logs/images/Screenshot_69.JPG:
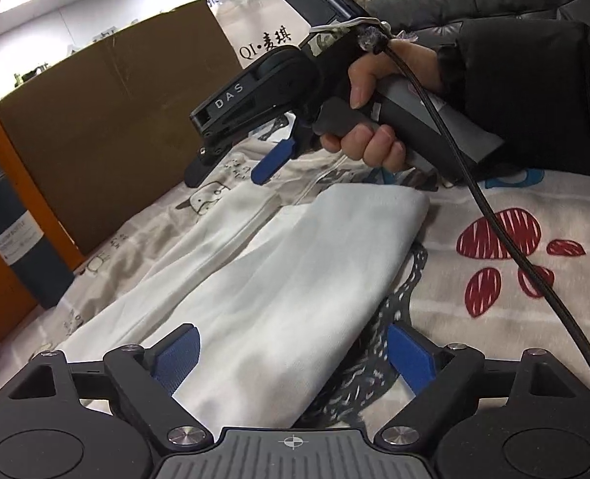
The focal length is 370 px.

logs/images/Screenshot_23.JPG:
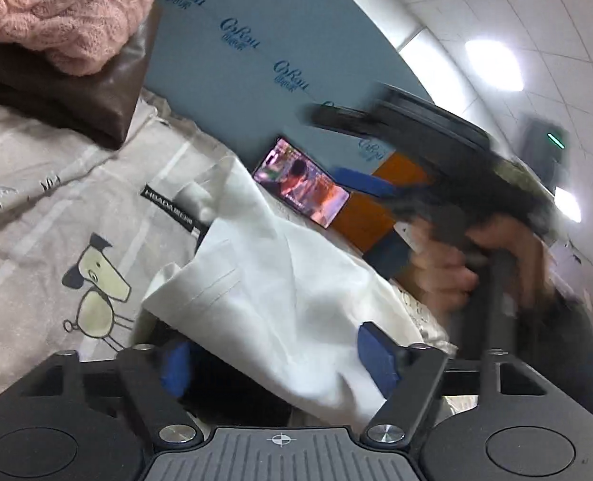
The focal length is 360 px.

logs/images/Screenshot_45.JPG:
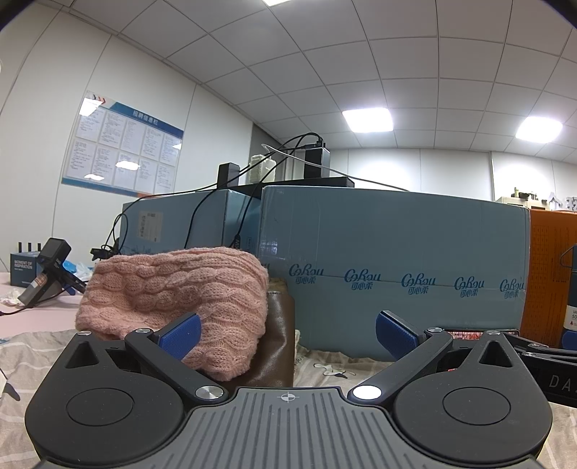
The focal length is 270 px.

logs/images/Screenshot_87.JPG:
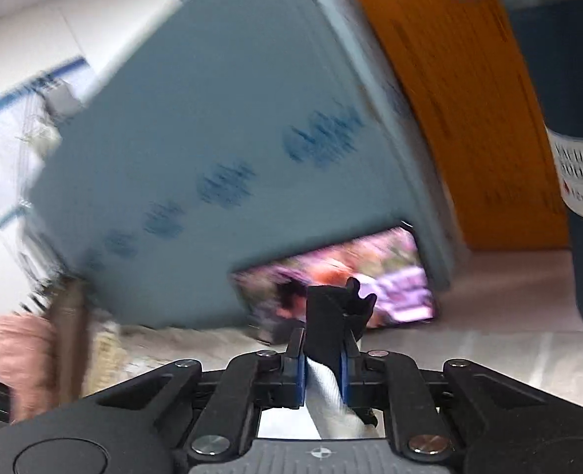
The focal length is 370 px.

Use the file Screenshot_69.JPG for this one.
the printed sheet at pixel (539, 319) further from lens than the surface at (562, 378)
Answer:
yep
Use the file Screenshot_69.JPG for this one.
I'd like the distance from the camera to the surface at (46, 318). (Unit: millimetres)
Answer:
363 mm
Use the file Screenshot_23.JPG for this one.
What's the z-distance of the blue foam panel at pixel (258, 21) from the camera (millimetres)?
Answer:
370 mm
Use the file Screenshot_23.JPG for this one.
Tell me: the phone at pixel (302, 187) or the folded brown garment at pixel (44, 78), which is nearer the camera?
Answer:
the folded brown garment
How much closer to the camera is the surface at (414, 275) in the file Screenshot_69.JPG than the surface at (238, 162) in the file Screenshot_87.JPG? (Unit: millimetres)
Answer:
80 mm
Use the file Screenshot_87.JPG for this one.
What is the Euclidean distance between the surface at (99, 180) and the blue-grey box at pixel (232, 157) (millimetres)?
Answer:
169 mm
